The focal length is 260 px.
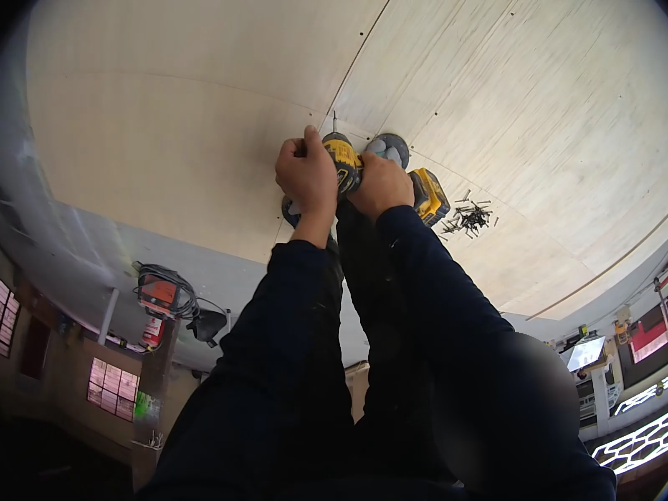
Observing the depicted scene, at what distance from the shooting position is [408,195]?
377 millimetres

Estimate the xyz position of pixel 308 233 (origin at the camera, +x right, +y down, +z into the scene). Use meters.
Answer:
(-0.031, -0.021, 0.323)

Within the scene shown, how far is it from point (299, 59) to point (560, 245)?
121.8cm

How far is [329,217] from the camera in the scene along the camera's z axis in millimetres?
329

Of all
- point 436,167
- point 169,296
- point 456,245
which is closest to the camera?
point 436,167

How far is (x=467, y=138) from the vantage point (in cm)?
53.5

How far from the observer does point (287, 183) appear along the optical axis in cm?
33.7

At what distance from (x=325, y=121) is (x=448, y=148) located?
312mm

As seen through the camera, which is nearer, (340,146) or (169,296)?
(340,146)

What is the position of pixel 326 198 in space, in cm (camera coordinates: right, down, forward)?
(-1.0, -6.6, 32.4)

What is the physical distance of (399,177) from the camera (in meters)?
0.369

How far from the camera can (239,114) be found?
515 millimetres

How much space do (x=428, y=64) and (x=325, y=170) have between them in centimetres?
35.2

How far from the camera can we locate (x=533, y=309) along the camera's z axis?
1362 mm

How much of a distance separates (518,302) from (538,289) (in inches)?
6.30

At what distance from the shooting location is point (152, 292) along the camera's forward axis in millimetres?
1172

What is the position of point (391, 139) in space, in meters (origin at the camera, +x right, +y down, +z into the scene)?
(0.131, -0.256, 0.547)

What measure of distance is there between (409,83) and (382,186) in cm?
28.6

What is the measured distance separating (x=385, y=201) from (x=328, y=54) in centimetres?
33.1

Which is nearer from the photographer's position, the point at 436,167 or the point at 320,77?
the point at 320,77

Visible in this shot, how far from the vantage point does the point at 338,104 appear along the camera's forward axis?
49.9 centimetres

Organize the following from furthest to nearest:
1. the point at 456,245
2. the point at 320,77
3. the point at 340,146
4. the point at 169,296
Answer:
the point at 169,296
the point at 456,245
the point at 320,77
the point at 340,146

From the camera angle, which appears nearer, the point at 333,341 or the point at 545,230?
the point at 333,341
